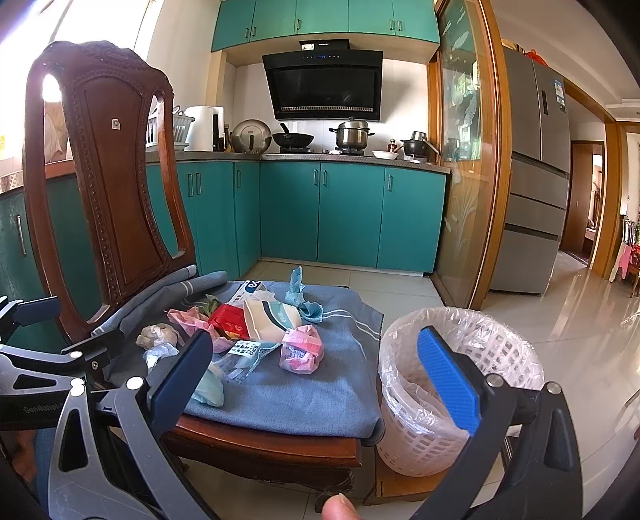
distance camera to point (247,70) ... 1.797 metres.
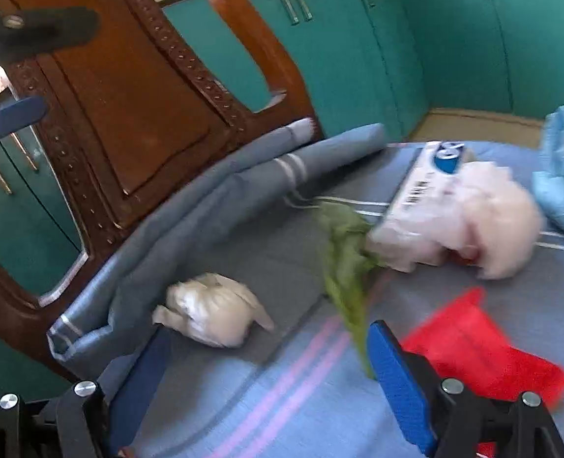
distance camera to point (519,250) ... 0.133 metres.
